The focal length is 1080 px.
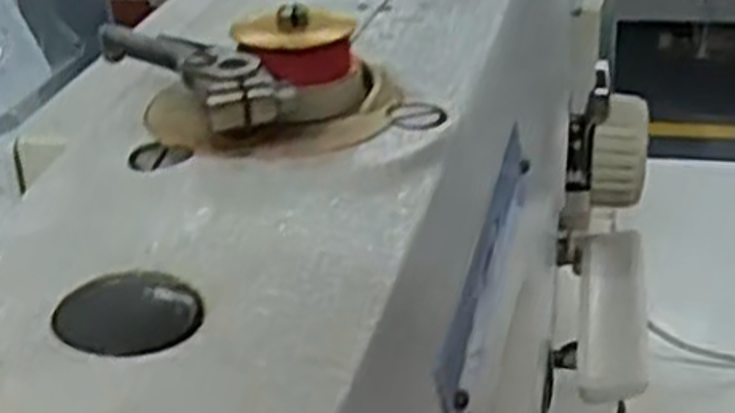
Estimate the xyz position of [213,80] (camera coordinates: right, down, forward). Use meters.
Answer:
(-0.028, -0.023, 0.192)

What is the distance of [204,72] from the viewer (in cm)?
19.4

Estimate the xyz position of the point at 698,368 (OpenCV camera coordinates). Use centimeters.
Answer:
(14.3, 7.0, 48.2)

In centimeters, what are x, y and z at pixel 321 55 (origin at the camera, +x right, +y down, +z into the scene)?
(-0.9, -2.8, 20.2)

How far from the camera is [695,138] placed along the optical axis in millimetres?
2687

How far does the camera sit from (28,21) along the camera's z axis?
63.9cm

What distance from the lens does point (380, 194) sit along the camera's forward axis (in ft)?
0.612

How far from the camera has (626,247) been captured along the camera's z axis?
0.468 m

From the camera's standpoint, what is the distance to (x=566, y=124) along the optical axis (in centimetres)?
38.7

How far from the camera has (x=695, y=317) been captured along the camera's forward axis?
0.615 metres

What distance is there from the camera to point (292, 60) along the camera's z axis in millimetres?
200

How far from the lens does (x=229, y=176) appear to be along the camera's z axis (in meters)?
0.186
